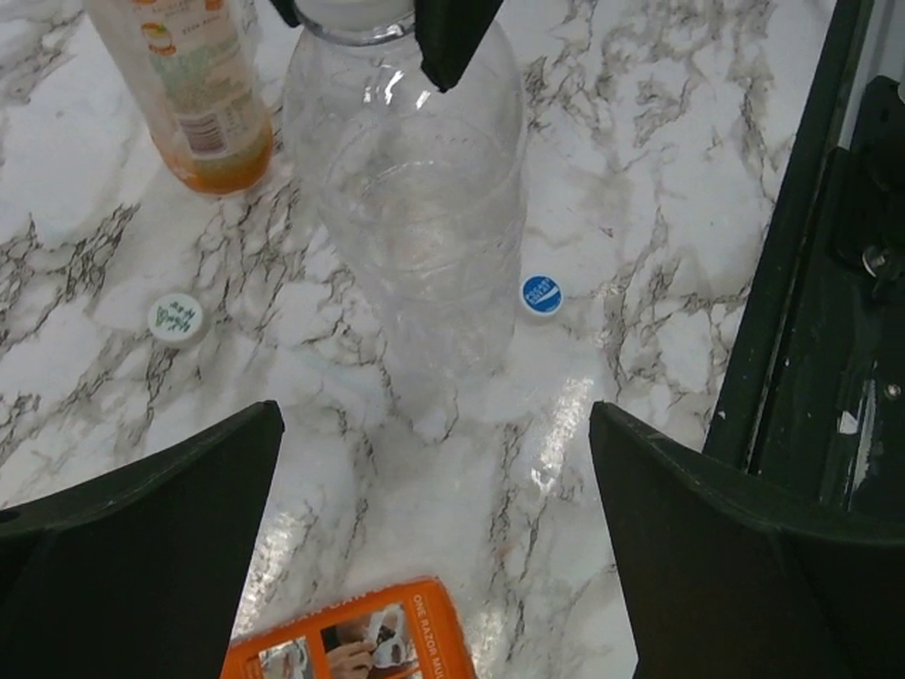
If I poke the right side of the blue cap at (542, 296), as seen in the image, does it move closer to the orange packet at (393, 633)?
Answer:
yes
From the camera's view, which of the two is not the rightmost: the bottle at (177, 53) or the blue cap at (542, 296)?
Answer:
the bottle
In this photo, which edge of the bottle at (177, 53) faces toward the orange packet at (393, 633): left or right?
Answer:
right
